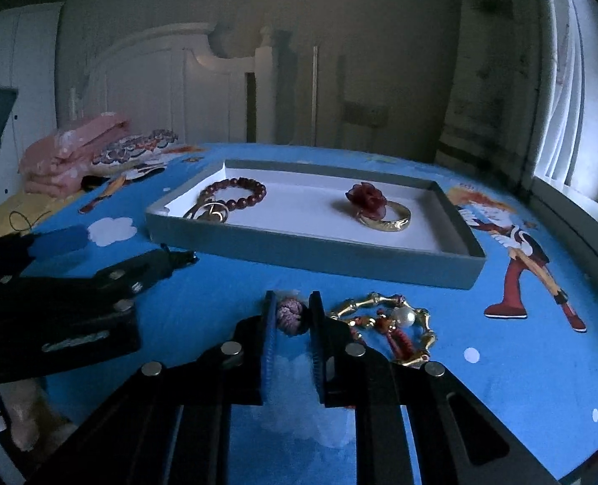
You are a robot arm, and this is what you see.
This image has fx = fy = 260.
> The point at (x=272, y=70) is how far from the point at (x=300, y=290)?
(1) 65.0 centimetres (2) 95.7 centimetres
2
> What's the camera's distance to the point at (x=320, y=414)?
(1) 4.9 centimetres (2) 2.3 centimetres (3) 22.7 centimetres (4) 10.6 centimetres
4
> quick q: the point at (x=300, y=290) under 9 centimetres from the cam?
(1) No (2) Yes
1
> In this picture, how far from the camera is the point at (x=272, y=70)?
(1) 82.8 centimetres (2) 42.0 centimetres
1
> Tell me how far it is between the point at (x=299, y=176) and the point at (x=315, y=71).
(1) 70.6 centimetres (2) 36.5 centimetres
1
> Depth reading at the point at (x=299, y=176)?
(1) 132.8 centimetres (2) 66.6 centimetres (3) 33.4 centimetres (4) 16.7 centimetres
3
> Estimate how far from the lens the point at (x=410, y=289) is.
(1) 11.4 centimetres (2) 18.2 centimetres
2
